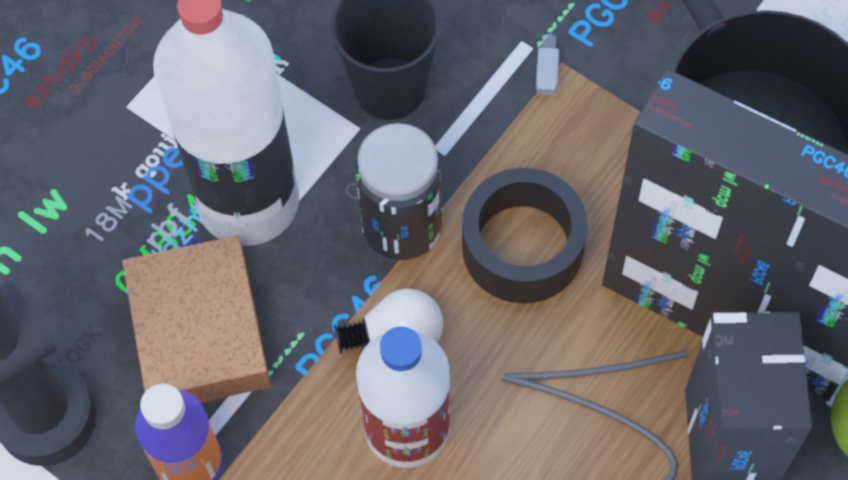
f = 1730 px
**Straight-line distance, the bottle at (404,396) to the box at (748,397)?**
Around 0.25m.

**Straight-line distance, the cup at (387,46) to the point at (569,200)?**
Around 0.23m.

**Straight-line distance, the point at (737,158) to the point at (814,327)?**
Around 0.19m.

